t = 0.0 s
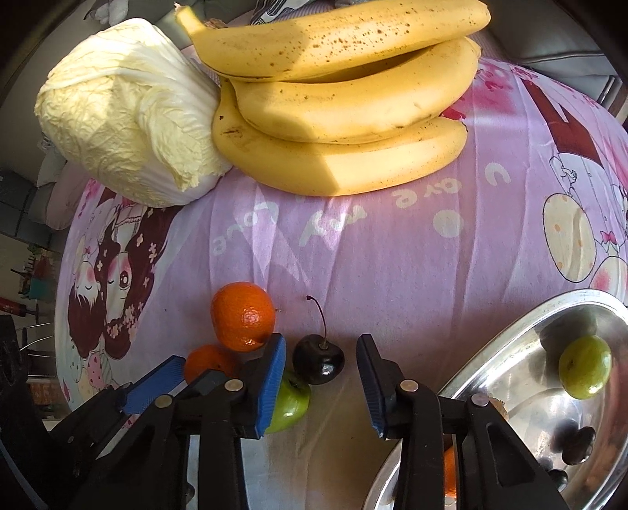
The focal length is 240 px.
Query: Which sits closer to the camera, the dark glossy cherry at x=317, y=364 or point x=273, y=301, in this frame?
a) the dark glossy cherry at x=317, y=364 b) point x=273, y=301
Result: a
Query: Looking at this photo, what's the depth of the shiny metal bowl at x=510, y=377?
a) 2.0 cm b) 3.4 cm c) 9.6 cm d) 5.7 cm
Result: c
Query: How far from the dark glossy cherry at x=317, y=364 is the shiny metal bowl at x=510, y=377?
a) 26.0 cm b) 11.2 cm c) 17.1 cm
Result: b
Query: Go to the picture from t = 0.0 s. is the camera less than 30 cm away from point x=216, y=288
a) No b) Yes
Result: b
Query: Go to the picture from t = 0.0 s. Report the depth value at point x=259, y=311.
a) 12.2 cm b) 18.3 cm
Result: a
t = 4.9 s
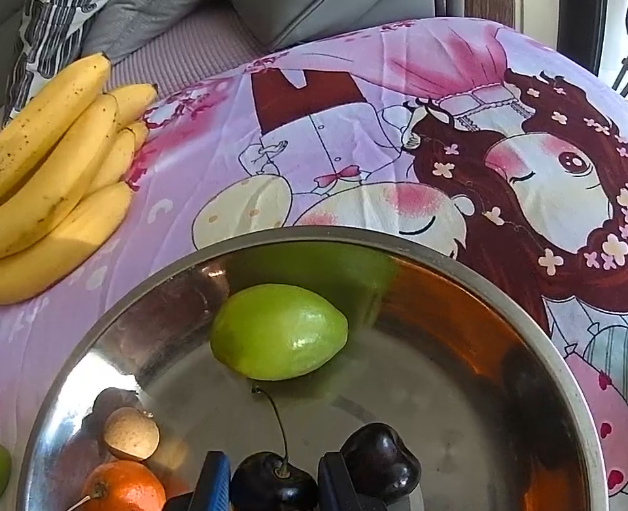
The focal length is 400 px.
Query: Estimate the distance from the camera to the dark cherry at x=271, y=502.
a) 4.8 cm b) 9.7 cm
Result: b
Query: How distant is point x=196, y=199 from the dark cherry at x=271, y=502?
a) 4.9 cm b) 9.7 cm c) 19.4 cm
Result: c
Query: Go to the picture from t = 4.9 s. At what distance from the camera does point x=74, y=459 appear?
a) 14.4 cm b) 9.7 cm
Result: a
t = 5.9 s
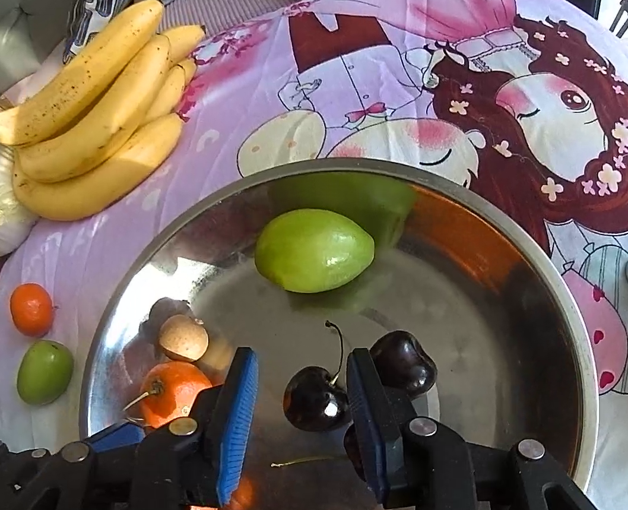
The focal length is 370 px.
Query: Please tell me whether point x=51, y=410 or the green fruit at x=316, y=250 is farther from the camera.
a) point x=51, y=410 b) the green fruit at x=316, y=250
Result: a
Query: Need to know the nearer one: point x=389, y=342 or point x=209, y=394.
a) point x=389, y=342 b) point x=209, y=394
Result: b
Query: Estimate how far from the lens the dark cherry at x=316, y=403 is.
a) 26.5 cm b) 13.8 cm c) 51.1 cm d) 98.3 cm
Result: b
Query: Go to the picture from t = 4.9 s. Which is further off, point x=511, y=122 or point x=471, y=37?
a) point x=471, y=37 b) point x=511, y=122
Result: a
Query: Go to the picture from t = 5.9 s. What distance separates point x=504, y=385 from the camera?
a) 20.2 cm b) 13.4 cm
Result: b
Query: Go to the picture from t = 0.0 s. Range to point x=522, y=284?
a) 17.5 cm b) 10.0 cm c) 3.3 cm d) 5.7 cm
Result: b
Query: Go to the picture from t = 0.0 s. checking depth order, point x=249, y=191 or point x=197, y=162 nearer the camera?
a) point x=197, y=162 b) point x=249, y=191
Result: a
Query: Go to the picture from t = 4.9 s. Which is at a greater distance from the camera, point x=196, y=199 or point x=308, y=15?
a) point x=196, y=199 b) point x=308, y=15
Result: b
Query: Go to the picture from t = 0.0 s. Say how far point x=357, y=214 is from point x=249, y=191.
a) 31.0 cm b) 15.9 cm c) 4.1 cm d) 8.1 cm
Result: d
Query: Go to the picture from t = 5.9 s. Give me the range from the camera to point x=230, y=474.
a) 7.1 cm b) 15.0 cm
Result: a
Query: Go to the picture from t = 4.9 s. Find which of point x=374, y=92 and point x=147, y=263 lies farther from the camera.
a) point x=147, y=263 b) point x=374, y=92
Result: b
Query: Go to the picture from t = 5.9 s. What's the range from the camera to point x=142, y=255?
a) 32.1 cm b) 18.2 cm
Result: b
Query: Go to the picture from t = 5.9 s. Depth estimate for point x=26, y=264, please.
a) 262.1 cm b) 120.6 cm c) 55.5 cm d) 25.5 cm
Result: d
